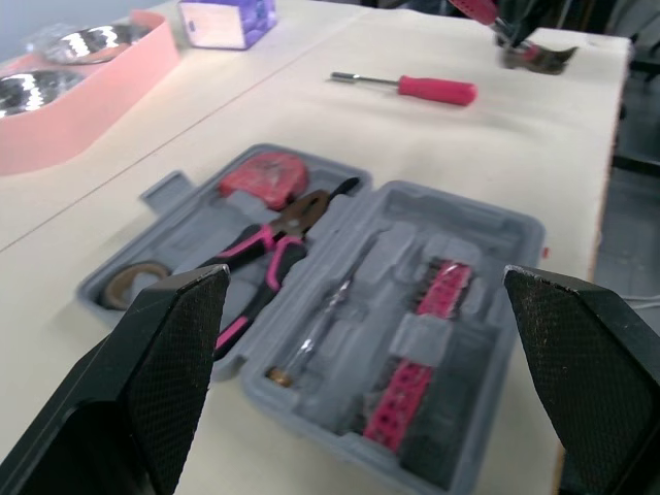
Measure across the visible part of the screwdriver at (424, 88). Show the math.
True size ≈ 17.4 cm
Endpoints: (331, 75), (476, 96)
Size in the image = √((476 − 331)² + (96 − 75)²) = 147 px
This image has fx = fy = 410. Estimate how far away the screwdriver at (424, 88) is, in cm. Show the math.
Distance = focal length × true size ÷ size in the image = 410 × 17.4 ÷ 147 = 48.5 cm
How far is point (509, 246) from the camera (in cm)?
28.0
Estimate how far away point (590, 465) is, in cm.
6.9
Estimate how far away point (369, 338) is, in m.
0.229
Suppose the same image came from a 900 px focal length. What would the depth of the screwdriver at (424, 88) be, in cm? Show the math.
Distance = focal length × true size ÷ size in the image = 900 × 17.4 ÷ 147 = 106.5 cm
